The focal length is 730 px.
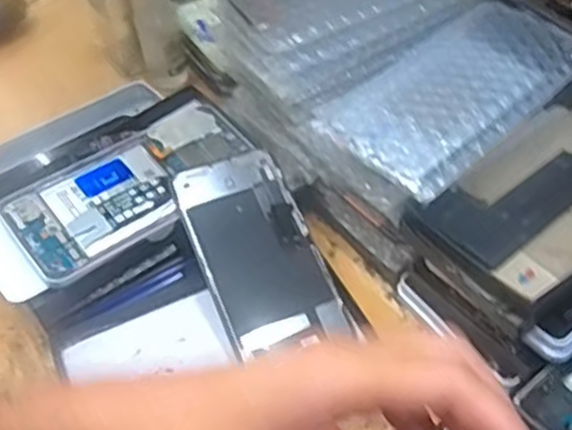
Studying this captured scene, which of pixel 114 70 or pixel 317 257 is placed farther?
pixel 114 70

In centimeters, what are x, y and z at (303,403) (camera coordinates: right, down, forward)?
(0.6, 6.3, 24.8)

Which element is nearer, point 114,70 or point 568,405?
point 568,405

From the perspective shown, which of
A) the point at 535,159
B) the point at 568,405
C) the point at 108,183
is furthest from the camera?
the point at 108,183

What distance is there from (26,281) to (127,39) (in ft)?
0.872

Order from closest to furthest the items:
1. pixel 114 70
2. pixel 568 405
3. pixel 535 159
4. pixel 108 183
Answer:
1. pixel 568 405
2. pixel 535 159
3. pixel 108 183
4. pixel 114 70

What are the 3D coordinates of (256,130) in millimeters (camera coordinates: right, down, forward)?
(-20, -60, 521)

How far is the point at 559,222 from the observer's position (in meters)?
0.397

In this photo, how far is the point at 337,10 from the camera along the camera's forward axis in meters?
0.457

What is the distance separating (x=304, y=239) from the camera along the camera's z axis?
460 millimetres

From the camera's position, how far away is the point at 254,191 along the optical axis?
47.3cm

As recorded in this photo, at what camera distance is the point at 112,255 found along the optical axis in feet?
1.477

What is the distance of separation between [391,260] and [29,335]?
0.232 metres

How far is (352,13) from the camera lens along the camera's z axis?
0.454 m

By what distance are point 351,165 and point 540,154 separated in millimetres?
115

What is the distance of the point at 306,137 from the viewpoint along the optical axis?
461 millimetres

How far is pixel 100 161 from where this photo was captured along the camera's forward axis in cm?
49.2

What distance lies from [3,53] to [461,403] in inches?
23.07

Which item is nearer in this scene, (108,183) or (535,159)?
(535,159)

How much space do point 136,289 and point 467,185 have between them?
0.708 feet

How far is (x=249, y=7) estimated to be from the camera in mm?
464

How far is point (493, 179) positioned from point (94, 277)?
0.244 m

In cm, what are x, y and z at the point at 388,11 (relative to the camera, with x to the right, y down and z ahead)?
(6.5, -12.9, 46.0)
